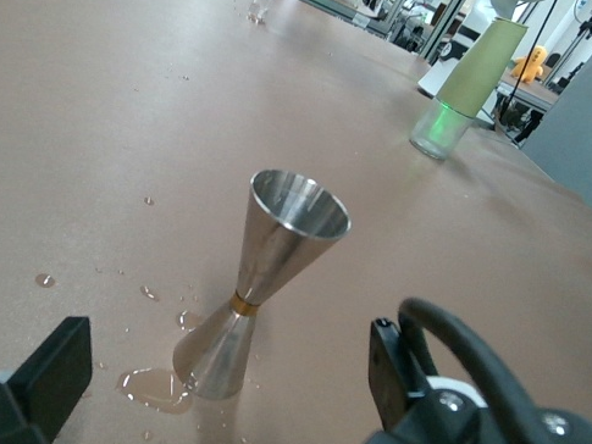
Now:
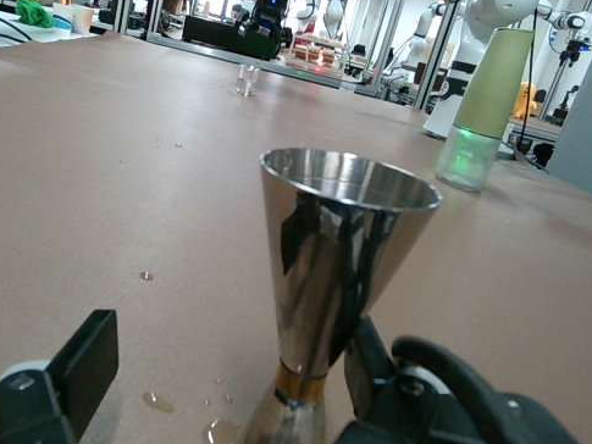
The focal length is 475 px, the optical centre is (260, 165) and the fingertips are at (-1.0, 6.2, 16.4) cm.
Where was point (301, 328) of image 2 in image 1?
[247, 274]
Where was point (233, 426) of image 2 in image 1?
[197, 317]
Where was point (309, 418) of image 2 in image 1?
[245, 324]
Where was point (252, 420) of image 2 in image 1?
[209, 318]
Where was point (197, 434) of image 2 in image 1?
[172, 317]
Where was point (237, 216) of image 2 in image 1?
[225, 157]
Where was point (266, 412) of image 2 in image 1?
[220, 316]
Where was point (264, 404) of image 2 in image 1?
[219, 311]
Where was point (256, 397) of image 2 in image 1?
[216, 303]
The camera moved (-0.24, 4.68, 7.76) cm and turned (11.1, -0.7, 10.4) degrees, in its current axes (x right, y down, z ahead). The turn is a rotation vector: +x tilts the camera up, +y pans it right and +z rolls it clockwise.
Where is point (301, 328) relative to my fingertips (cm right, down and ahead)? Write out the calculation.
Same point in image 1: (247, 274)
Lens distortion: small
Corrected for the turn = (247, 274) rotated by (-11.1, 0.7, -10.4) degrees = (282, 376)
Disparity in y = 376 − 328 = 48 px
Pixels from centre = 376 − 165 = 211 px
Depth = (focal length × move down − pixels from centre × move ahead) ÷ disparity = (475 × 4.68 − 211 × 7.76) ÷ 48 = (2223 − 1637.36) ÷ 48 = 585.64 ÷ 48 = 12.2 cm
Right of the camera = (x − centre x) × depth ÷ focal length = (301 − 260) × 12.2 ÷ 475 = 1.1 cm
Down from the camera = (y − centre y) × depth ÷ focal length = (328 − 165) × 12.2 ÷ 475 = 4.2 cm
Offset = (right, down, depth) − fingertips = (1.1, 4.2, 12.2) − (-1.0, 6.2, 16.4) = (2.1, -2.0, -4.2) cm
Between the fingers? no
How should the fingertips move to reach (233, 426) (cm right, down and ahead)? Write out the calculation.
Same point in image 1: (197, 317)
Lens distortion: small
Corrected for the turn = (197, 317) rotated by (-11.1, 0.7, -10.4) degrees = (237, 435)
Disparity in y = 435 − 426 = 9 px, too small to triangulate
Depth ≈ 18.5 cm
Right of the camera = (x − centre x) × depth ÷ focal length = (233 − 260) × 18.5 ÷ 475 = -1.1 cm
Down from the camera = (y − centre y) × depth ÷ focal length = (426 − 165) × 18.5 ÷ 475 = 10.2 cm
Offset = (right, down, depth) − fingertips = (-1.1, 10.2, 18.5) − (-1.0, 6.2, 16.4) = (-0.1, 4.0, 2.1) cm
Between the fingers? no
